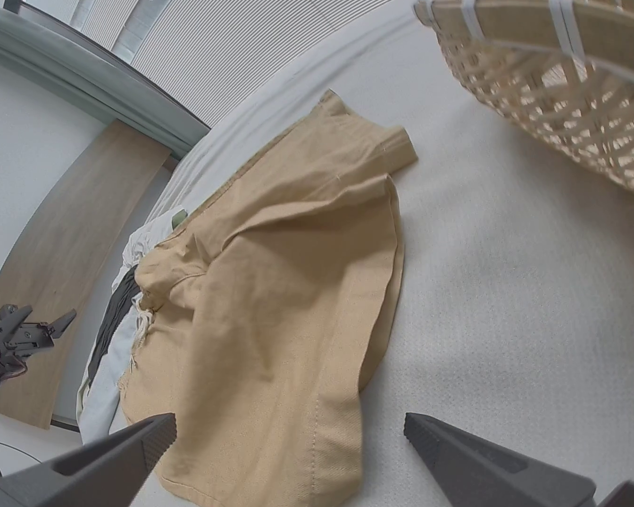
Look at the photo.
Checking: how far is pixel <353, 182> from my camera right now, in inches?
approximately 6.7in
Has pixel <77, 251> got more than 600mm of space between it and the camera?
yes
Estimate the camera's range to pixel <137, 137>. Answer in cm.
approximately 110.8cm
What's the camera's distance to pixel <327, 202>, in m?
approximately 0.148m
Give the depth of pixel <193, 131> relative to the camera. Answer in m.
approximately 1.179m
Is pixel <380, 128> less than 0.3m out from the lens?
yes
